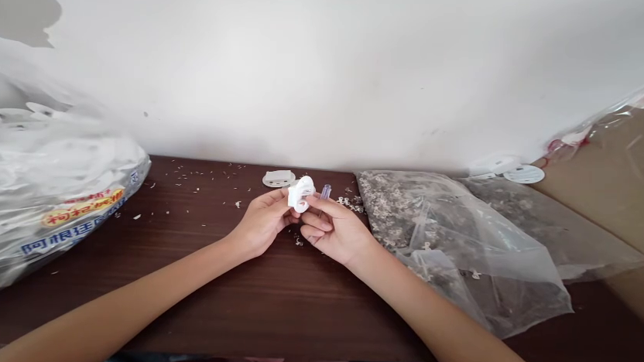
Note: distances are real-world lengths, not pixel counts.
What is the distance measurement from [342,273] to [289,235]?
4.32 inches

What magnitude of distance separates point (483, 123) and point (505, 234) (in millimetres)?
281

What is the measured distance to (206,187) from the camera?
1.617 feet

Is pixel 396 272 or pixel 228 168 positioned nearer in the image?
pixel 396 272

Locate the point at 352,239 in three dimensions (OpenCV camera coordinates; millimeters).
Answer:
(41, 103, 352)

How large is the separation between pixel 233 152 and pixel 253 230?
11.26 inches

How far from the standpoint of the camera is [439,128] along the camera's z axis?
502 mm

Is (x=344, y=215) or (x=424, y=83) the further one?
(x=424, y=83)

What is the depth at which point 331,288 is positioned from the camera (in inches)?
14.57

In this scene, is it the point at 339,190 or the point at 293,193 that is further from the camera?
the point at 339,190

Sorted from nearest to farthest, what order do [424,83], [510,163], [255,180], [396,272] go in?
1. [396,272]
2. [424,83]
3. [255,180]
4. [510,163]

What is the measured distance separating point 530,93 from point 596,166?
0.24 meters

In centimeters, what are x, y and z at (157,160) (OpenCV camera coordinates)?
(-38.2, -6.3, 54.8)

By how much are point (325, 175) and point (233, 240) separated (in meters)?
0.31

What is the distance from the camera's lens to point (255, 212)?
37.3 cm

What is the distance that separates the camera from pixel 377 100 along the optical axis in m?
0.43

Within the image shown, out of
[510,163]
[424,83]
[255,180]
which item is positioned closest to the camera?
[424,83]

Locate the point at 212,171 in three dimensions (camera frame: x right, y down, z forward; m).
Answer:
(-0.244, -0.028, 0.535)

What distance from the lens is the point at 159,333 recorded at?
0.30 meters

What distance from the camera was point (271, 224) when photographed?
356 millimetres

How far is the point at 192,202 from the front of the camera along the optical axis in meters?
0.46

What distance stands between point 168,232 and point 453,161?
62.0 cm

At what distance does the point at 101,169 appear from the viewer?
314 mm
